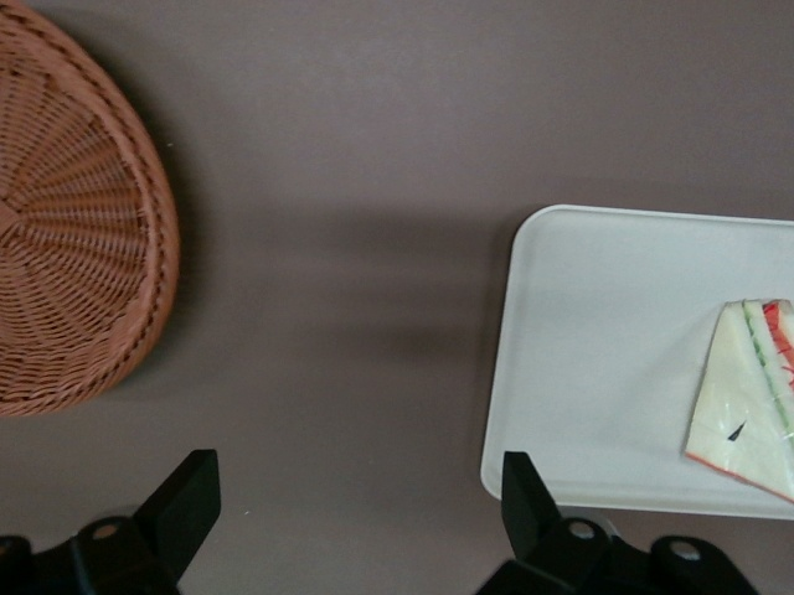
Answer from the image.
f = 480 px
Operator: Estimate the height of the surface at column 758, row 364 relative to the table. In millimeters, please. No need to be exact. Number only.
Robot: 16
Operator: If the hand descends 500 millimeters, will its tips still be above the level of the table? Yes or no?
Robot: no
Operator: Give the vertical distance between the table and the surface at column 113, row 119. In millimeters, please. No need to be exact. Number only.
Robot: 55
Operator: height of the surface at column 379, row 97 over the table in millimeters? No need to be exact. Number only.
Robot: 0
